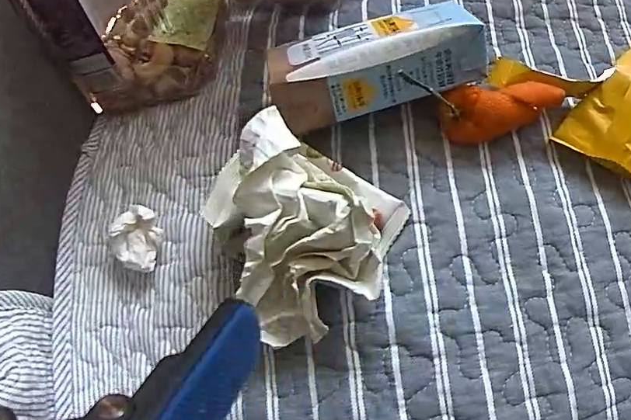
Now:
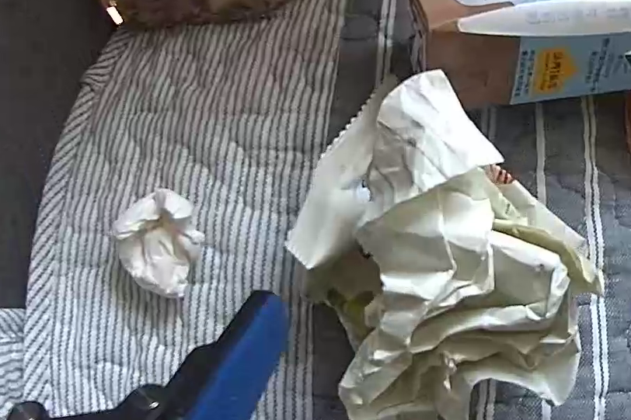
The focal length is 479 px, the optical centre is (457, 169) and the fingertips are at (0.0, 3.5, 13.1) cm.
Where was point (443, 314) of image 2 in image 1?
[282, 237]
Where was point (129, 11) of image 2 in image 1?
[106, 102]
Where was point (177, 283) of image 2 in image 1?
[149, 262]
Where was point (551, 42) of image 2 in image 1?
[348, 76]
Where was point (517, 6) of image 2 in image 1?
[323, 59]
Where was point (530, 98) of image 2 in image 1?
[350, 115]
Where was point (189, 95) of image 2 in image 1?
[150, 151]
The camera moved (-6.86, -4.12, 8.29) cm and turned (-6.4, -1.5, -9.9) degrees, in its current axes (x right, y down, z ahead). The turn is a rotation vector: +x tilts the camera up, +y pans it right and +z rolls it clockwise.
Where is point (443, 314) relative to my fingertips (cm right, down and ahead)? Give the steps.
Same point in image 1: (282, 237)
Lens distortion: small
Without the rotation = (282, 237) rotated by (6.4, 1.5, 9.9) degrees = (293, 153)
Shift in y = 153 − 314 = -161 px
Pixels from centre = 153 − 169 = -16 px
Depth = (focal length × move down − pixels from centre × move ahead) / shift = (479 × (-4.12) − (-16) × 8.29) / (-161) = (-1973.48 − (-132.64)) / (-161) = -1840.84 / (-161) = 11.4 cm
Right of the camera ≈ -0.3 cm
Down from the camera ≈ 3.6 cm
Offset = (right, down, depth) − fingertips = (-0.3, 3.6, 11.4) − (0.0, 3.5, 13.1) = (-0.3, 0.1, -1.7) cm
Between the fingers? yes
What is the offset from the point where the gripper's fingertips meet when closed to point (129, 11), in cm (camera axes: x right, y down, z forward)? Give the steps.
Same point in image 1: (106, 102)
Lens distortion: too large to triangulate
Depth by eye ≈ 16.2 cm
Right of the camera ≈ -14.1 cm
Down from the camera ≈ -6.8 cm
Offset = (right, down, depth) − fingertips = (-14.1, -6.8, 16.2) − (0.0, 3.5, 13.1) = (-14.1, -10.3, 3.1) cm
Between the fingers? no
